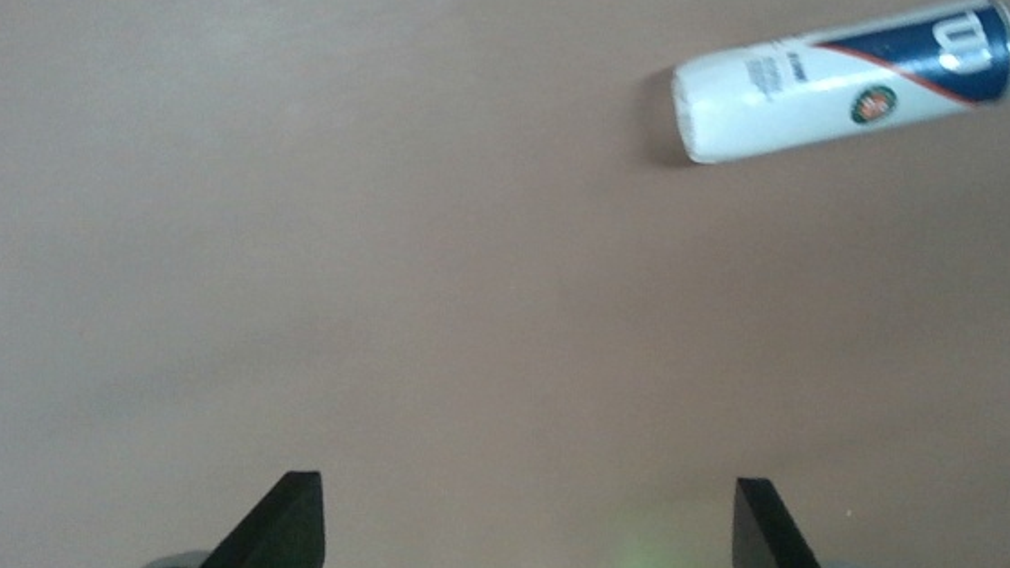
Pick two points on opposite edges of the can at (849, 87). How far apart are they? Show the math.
True size ≈ 7.0 cm
Opposite edges: (837, 29), (860, 133)
Apparent size = √((860 - 837)² + (133 - 29)²) = 107 px
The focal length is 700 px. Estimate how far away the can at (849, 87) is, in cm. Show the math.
Distance from the camera = focal length · true size / apparent size = 700 · 7.0 / 107 = 45.8 cm
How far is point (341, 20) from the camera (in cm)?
49.3
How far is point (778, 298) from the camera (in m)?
0.58
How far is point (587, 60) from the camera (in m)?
0.51
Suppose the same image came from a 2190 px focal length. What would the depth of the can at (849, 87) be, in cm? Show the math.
Distance from the camera = focal length · true size / apparent size = 2190 · 7.0 / 107 = 143.3 cm
